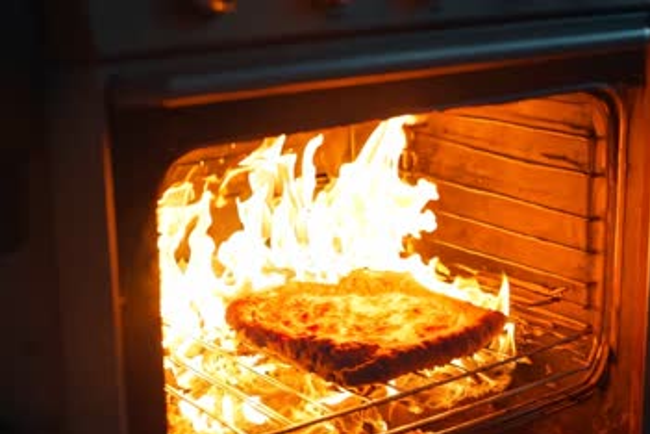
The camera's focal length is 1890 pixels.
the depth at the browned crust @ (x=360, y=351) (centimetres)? 201 centimetres
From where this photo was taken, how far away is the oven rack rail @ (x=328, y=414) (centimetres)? 197 centimetres
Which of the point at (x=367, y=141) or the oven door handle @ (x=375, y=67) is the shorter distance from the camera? the oven door handle @ (x=375, y=67)
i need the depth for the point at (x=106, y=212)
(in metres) 1.66 metres
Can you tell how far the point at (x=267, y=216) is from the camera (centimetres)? 222 centimetres
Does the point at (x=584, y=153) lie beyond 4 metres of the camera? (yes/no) no
